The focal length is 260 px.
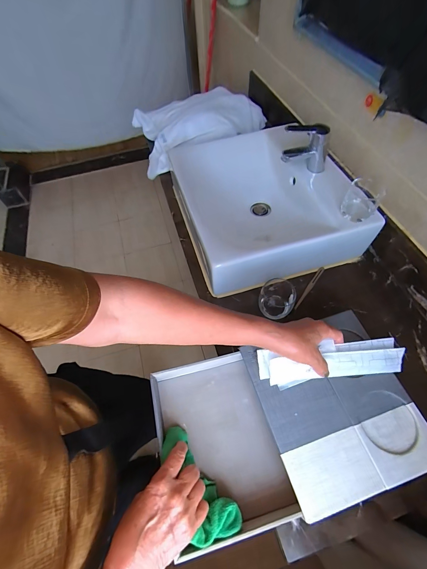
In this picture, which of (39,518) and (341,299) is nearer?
(39,518)

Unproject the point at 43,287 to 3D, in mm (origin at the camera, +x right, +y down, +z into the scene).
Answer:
(-149, 3, 229)

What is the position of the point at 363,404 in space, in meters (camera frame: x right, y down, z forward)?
(0.237, 0.190, 0.412)

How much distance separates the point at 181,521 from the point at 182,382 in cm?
20.2

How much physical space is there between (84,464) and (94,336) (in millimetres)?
152

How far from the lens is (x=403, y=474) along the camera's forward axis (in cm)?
36.1

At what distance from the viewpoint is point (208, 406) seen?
0.468 m

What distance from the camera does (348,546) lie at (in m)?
0.610

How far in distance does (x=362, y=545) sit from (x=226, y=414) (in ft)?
1.530

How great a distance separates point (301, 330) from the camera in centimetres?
38.3

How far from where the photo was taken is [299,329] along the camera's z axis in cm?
38.3

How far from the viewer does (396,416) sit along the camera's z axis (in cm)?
40.2

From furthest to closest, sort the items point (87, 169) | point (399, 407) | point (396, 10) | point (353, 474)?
point (87, 169)
point (396, 10)
point (399, 407)
point (353, 474)

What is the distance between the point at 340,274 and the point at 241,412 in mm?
444

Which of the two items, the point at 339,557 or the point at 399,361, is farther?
the point at 339,557

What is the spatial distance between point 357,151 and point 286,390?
69.1cm

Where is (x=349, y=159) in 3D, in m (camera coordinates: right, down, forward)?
(0.405, -0.373, 0.780)

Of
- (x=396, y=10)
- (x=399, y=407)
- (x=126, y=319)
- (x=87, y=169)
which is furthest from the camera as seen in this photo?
(x=87, y=169)

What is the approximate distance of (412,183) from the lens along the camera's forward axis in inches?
23.07

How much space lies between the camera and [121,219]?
68.15 inches

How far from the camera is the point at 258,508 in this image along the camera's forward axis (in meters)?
0.392

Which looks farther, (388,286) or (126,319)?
(388,286)
